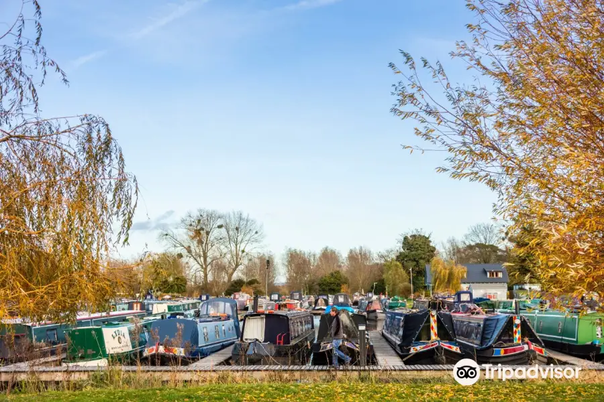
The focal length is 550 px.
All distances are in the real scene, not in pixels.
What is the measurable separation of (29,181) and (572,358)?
19.3 metres

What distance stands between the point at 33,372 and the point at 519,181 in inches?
503

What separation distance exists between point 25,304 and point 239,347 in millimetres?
12979

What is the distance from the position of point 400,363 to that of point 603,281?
12.9 meters

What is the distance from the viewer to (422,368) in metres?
15.1

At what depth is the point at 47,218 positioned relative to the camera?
7.81 metres

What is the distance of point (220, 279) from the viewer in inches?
2749

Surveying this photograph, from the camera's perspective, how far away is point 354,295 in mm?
69750

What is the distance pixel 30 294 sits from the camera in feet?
24.3

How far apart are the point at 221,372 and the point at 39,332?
9.12 m

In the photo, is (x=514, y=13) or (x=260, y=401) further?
(x=260, y=401)

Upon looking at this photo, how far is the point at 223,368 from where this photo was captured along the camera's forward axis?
15.1 m

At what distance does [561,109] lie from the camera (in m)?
7.03

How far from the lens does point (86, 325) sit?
22.8 m

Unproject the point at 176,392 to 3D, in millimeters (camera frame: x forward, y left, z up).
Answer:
(11648, 2667, -4075)

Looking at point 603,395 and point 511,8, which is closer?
point 511,8

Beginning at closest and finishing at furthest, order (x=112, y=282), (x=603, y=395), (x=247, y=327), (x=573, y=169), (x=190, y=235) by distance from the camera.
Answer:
(x=573, y=169)
(x=112, y=282)
(x=603, y=395)
(x=247, y=327)
(x=190, y=235)

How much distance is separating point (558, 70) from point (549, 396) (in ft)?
22.1

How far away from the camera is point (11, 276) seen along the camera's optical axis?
7152mm

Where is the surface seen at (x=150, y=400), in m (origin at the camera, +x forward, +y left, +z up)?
(10.88, 3.00, -3.95)

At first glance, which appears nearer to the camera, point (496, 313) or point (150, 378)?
point (150, 378)

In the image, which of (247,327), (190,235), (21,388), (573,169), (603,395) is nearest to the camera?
(573,169)

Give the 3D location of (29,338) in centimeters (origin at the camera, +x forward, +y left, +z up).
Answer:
(1883, 935, -470)
